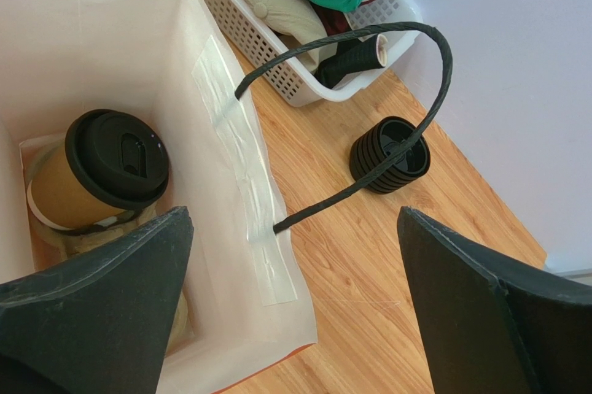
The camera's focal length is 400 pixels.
**If the camera pans steadily, which direction, right or left, keeps the takeout coffee at x=101, y=178 in view the longest?
A) right B) left**
B) left

**Swinging the camera to the left, is the takeout coffee at x=101, y=178 lost from view earlier or later than the middle of the current shot?
A) later B) earlier**
A) later

